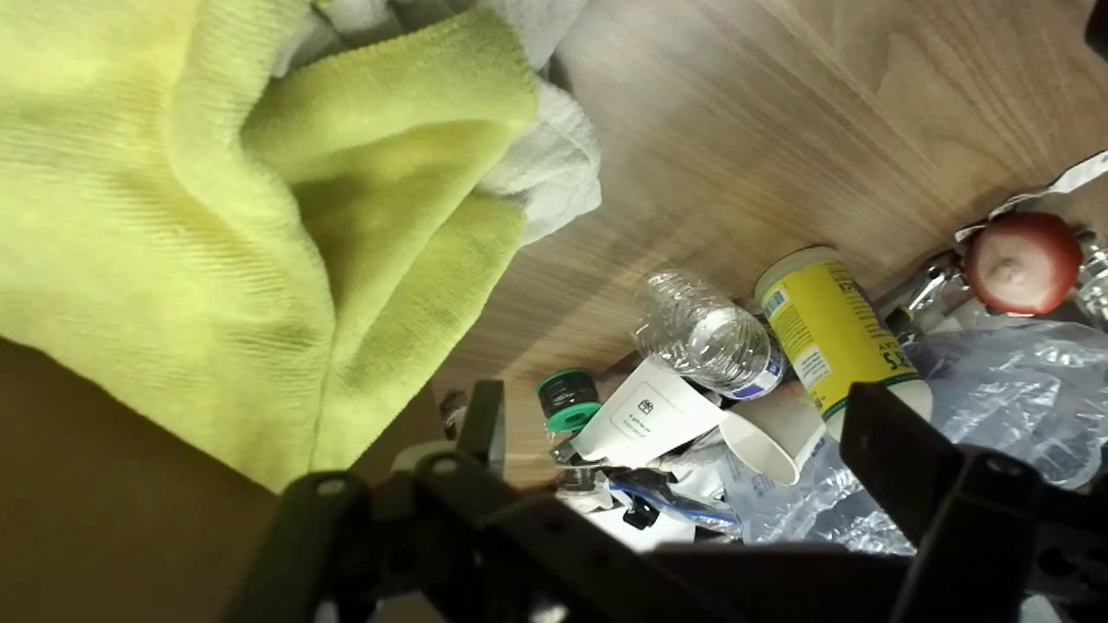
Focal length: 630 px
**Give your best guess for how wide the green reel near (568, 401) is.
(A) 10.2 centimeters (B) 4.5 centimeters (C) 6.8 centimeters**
(B) 4.5 centimeters

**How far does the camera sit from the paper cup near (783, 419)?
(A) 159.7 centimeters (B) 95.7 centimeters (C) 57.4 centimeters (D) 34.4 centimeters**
(C) 57.4 centimeters

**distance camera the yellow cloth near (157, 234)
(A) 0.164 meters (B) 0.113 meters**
(A) 0.164 meters

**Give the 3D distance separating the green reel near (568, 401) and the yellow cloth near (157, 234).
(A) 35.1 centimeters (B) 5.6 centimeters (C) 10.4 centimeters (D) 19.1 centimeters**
(A) 35.1 centimeters

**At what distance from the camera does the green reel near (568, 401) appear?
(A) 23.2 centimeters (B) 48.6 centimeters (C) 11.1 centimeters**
(B) 48.6 centimeters

